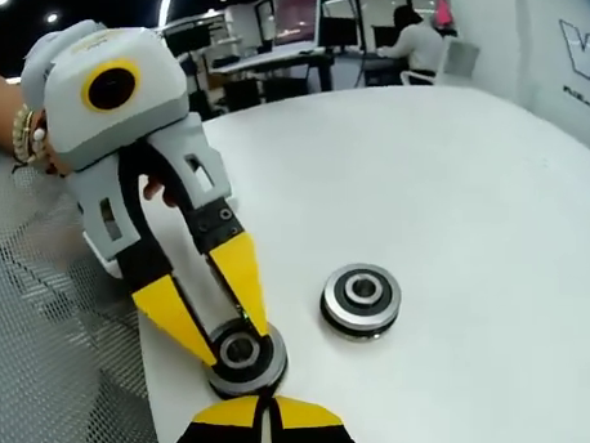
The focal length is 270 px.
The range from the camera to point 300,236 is 8.1 inches.
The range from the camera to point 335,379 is 4.6 inches.
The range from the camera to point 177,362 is 5.1 inches.
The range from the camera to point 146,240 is 4.6 inches.
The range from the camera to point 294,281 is 6.7 inches.
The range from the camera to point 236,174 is 12.0 inches.
